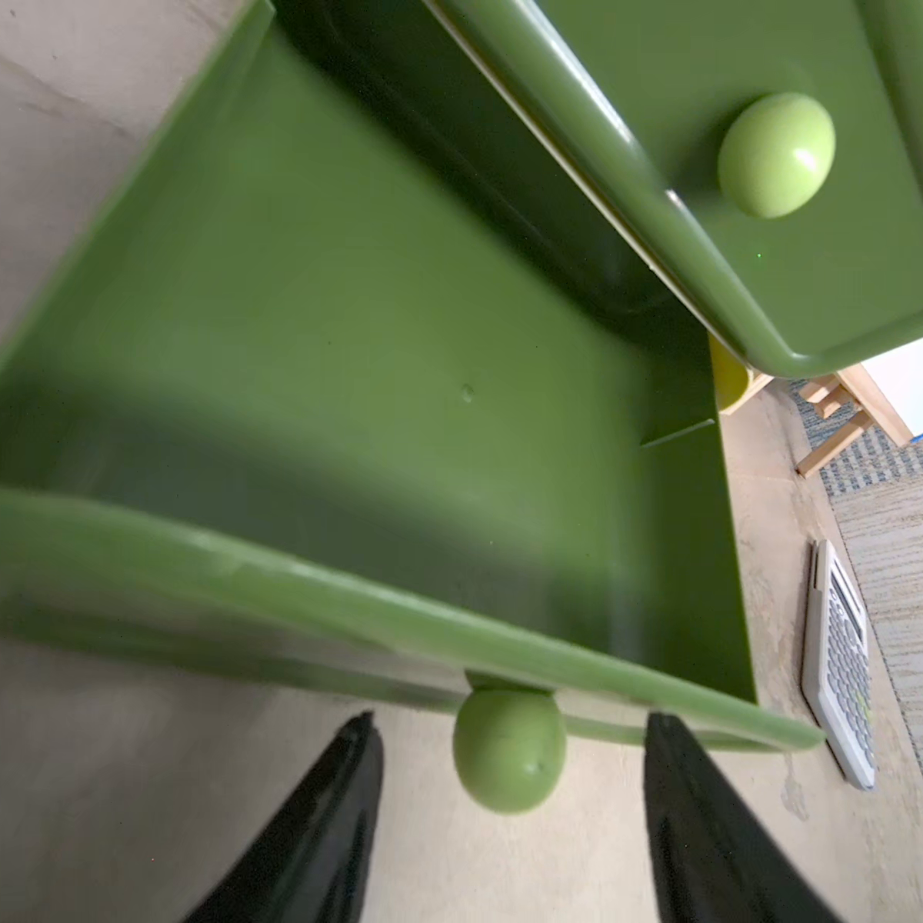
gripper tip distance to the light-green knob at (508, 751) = 0.3 cm
